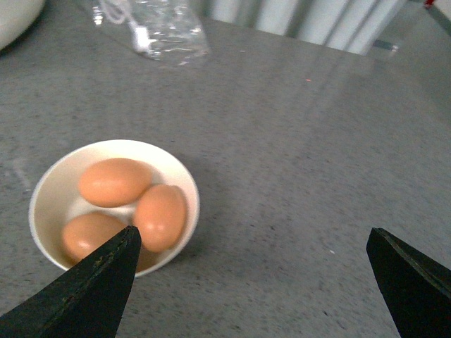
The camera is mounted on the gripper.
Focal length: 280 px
Which of the gripper's sides, left or right, faces away from the topmost egg at column 113, row 182 from the wrist camera's view?
Answer:
Right.
Is nudging the topmost egg at column 113, row 182 to the left in the camera frame the way to close the gap between it and the gripper?
Answer:
No.
If the photo were mistakenly rotated 180 degrees and then flipped top-to-bottom, which side of centre would the bowl at column 57, row 202 be on, right or left?
Answer:
Right.
